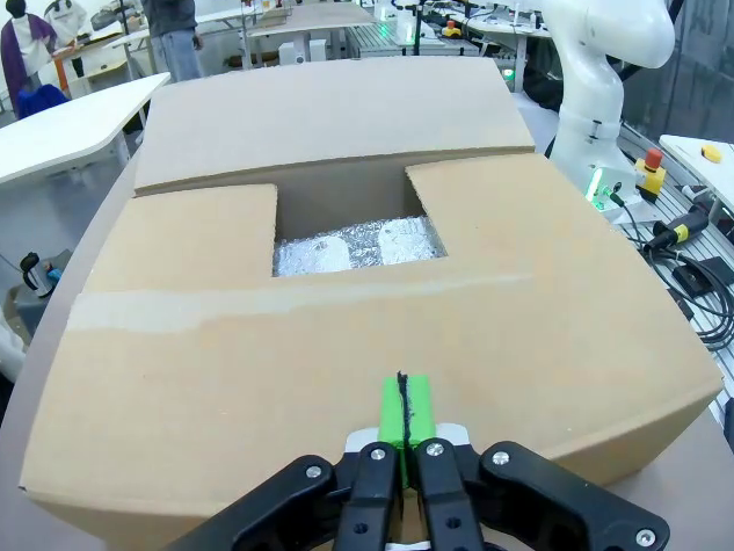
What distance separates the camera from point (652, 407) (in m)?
0.144

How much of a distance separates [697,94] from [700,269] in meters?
2.991

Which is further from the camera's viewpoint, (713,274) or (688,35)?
(688,35)

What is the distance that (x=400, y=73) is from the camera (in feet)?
1.171

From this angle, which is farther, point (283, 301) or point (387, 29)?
point (387, 29)

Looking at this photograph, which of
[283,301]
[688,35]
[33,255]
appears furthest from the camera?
[688,35]

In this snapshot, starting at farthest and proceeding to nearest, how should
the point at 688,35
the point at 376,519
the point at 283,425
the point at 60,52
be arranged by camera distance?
the point at 60,52 → the point at 688,35 → the point at 283,425 → the point at 376,519

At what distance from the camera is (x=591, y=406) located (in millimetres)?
147

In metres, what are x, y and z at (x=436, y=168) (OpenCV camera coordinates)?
(0.054, -0.082, 0.315)

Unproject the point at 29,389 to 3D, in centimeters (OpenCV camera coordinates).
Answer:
(-30.4, 10.2, 28.1)

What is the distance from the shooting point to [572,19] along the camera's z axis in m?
0.527

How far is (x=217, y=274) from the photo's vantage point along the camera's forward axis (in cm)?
21.5

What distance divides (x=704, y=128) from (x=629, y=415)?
11.443 ft

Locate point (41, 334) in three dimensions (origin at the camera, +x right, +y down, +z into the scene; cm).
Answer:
(-32.8, 5.9, 32.9)

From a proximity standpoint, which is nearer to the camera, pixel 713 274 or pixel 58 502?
pixel 58 502

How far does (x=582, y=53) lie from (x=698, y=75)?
9.775 ft

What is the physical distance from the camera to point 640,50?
1.483ft

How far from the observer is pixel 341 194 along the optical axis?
33.7 cm

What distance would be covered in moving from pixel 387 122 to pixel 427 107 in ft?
0.134

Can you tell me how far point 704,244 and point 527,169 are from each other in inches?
24.33

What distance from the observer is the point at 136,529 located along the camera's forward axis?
0.136 m

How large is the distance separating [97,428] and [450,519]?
0.478 feet

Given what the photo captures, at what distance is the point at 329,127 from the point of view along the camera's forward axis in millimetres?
326
